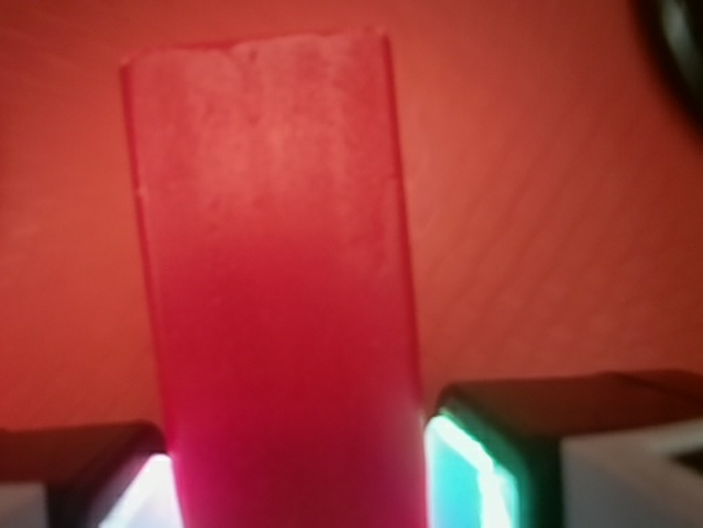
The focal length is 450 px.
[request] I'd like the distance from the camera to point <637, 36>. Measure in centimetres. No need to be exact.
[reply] About 12 centimetres.
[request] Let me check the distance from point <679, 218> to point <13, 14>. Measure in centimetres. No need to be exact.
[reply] About 18 centimetres.
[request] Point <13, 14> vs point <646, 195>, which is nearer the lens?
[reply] Point <13, 14>.
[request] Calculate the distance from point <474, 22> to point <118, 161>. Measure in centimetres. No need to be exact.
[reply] About 9 centimetres.
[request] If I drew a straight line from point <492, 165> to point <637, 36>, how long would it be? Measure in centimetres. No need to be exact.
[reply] About 6 centimetres.
